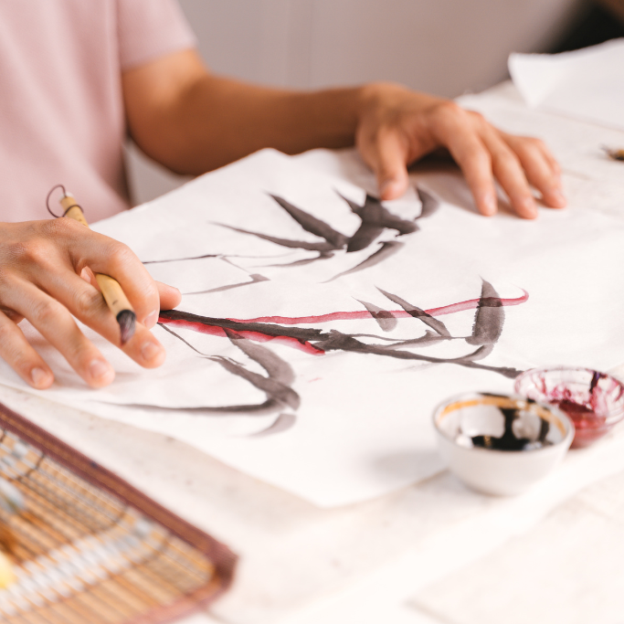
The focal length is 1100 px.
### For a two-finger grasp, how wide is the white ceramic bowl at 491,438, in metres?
I'd estimate 0.084 m.

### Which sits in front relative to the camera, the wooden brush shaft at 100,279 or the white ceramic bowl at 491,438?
Should be the white ceramic bowl.

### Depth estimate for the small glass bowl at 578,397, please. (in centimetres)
Its depth is about 77.0 cm.

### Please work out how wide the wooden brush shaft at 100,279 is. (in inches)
Probably around 0.4 in.

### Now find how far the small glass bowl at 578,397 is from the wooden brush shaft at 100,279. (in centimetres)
36.4 cm

